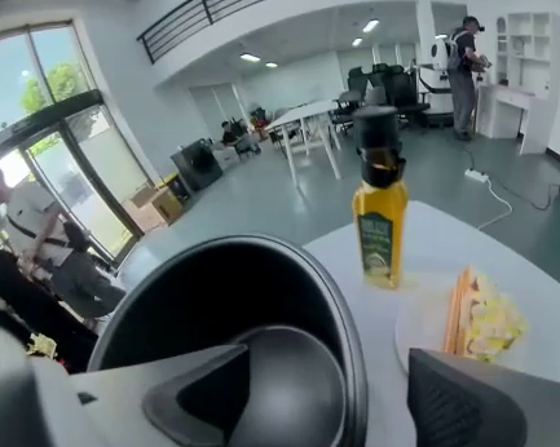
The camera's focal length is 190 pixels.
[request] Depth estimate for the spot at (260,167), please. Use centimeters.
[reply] It's 361.1 centimeters away.
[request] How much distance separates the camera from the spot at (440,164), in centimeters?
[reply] The spot at (440,164) sits about 161.2 centimeters away.
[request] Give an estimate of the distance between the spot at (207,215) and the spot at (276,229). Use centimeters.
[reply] Best guess: 138.4 centimeters.
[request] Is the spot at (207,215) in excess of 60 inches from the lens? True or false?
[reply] true
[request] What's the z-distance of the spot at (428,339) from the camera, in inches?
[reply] I'd say 5.6 inches.
